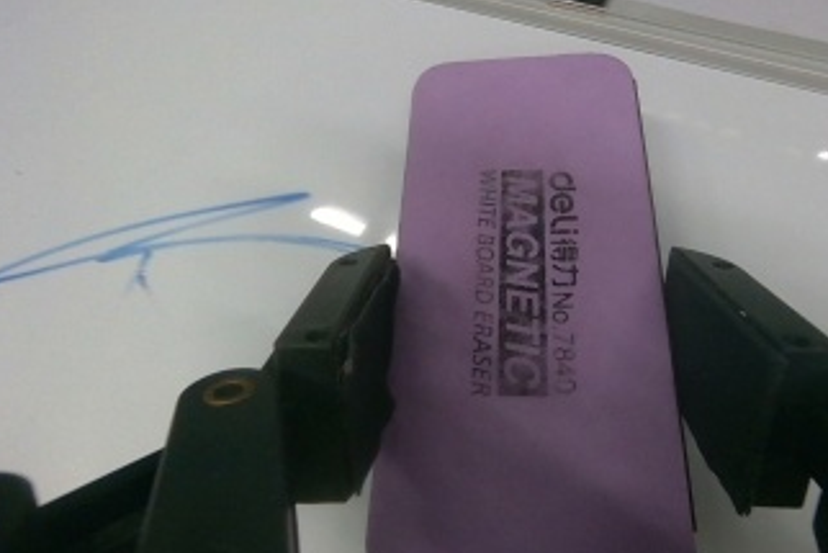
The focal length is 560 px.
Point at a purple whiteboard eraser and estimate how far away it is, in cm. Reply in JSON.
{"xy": [531, 482], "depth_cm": 7.7}
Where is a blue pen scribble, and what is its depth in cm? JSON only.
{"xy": [176, 225], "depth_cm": 15.3}
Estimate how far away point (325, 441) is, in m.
0.071
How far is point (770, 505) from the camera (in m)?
0.072
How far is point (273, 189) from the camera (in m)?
0.155
